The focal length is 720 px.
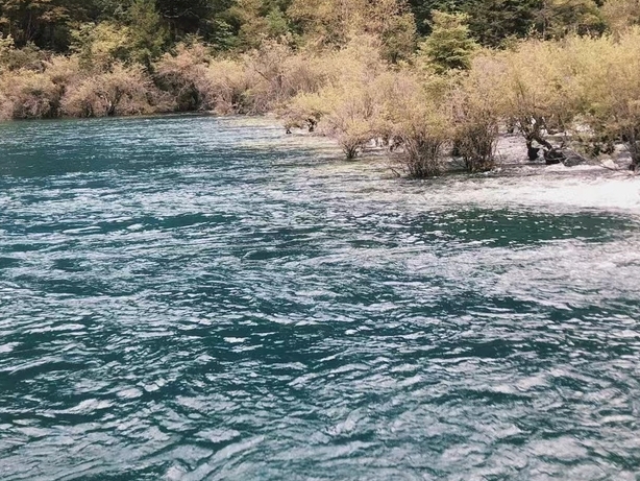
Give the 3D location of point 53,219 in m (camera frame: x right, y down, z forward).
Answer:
(-7.15, -0.57, 19.31)

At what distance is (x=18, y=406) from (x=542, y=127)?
72.3 ft

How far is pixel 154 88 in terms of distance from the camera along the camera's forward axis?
65.4 m

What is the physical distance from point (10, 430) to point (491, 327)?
6.53m

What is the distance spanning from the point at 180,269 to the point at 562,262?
7316 mm

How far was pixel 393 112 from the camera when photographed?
2595 centimetres

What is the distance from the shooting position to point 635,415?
8.00 metres

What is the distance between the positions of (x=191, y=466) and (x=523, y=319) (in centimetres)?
575

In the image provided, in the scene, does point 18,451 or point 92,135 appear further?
point 92,135

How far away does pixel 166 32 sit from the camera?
6708 centimetres

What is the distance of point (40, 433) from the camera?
26.1ft

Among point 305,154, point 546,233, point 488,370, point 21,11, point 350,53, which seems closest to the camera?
point 488,370

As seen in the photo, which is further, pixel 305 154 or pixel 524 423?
pixel 305 154

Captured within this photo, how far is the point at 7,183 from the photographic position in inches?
1014

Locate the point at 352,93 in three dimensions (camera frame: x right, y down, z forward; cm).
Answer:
(142, -638, 3100)

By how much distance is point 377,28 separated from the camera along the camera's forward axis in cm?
5501

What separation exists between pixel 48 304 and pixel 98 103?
54.3m

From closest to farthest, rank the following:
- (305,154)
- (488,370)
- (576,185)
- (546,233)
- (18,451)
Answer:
(18,451)
(488,370)
(546,233)
(576,185)
(305,154)

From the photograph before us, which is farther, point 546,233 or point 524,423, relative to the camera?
point 546,233

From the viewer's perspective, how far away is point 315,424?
8.09 meters

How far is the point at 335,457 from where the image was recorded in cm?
743

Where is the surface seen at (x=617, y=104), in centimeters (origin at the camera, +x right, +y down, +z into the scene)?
(901, -412, 2188)

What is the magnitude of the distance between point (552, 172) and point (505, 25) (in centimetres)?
3027
